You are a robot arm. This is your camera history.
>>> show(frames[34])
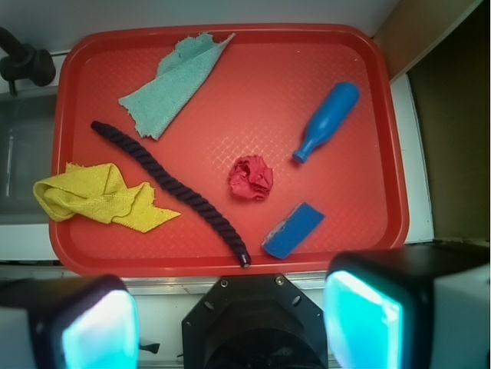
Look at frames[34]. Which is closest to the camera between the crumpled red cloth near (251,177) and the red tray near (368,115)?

The crumpled red cloth.

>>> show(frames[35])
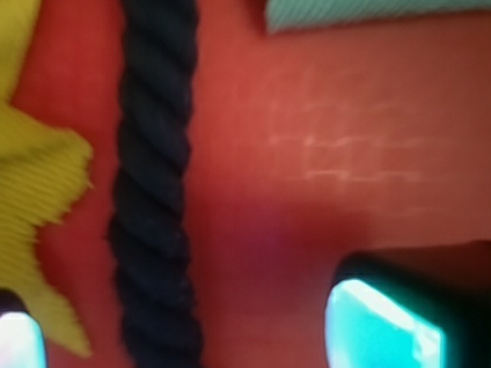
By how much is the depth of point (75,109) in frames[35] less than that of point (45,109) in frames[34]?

213 mm.

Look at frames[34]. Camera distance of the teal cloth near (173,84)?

297 mm.

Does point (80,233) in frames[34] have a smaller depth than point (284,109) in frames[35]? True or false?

False.

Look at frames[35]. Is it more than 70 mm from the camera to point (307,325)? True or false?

True.

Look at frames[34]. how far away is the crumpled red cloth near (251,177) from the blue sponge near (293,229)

71 mm.

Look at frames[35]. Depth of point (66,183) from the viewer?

87 mm.

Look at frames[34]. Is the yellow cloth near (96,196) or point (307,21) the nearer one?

The yellow cloth near (96,196).

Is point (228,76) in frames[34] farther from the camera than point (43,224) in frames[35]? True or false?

True.

